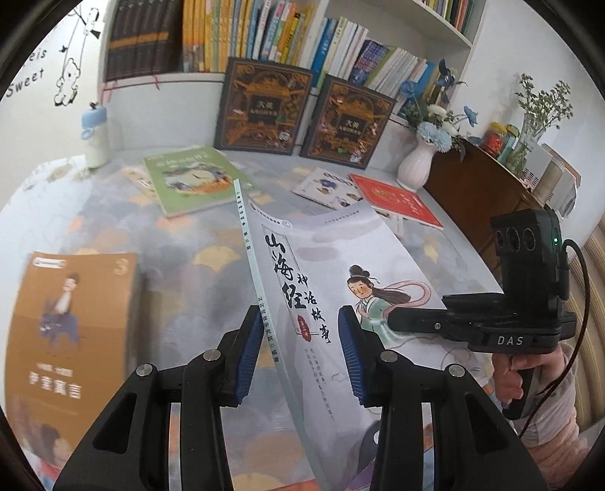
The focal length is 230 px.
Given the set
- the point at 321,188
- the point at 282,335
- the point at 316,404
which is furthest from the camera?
the point at 321,188

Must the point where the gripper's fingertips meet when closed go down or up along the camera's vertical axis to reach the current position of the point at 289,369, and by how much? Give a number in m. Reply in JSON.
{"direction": "down", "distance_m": 0.025}

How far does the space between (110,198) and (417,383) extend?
0.452 m

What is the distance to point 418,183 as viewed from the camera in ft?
2.018

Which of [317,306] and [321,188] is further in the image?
[321,188]

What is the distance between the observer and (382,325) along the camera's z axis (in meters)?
0.167

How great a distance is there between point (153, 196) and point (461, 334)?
430mm

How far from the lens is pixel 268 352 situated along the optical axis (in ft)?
0.703

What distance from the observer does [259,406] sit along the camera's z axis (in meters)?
0.174

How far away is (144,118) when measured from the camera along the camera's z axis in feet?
1.291

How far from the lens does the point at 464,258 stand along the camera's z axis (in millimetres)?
455

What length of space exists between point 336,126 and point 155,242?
49.7 centimetres

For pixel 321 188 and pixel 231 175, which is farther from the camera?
pixel 321 188

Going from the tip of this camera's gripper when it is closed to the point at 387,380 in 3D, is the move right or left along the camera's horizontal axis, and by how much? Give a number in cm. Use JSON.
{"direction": "right", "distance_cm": 3.1}

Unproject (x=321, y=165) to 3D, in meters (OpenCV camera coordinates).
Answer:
(0.056, -0.229, 0.581)

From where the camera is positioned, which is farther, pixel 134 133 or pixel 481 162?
pixel 481 162

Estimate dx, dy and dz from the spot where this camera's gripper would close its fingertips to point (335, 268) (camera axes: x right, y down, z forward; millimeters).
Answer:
(31, -21, 71)

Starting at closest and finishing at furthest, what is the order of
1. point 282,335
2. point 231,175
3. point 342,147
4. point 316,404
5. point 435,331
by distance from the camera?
point 316,404 < point 282,335 < point 435,331 < point 231,175 < point 342,147

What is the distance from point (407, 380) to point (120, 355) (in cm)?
19.9

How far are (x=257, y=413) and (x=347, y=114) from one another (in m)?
0.617

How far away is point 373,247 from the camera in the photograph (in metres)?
0.221

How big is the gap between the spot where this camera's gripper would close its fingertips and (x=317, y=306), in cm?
3.9

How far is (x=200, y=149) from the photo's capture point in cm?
46.1

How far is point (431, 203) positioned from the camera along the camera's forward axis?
636 mm

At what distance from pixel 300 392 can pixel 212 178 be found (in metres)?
0.385

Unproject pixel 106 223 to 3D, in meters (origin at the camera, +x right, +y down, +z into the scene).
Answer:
(-0.290, -0.043, 0.254)

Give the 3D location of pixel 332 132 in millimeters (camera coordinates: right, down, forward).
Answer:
(83, -311, 539)
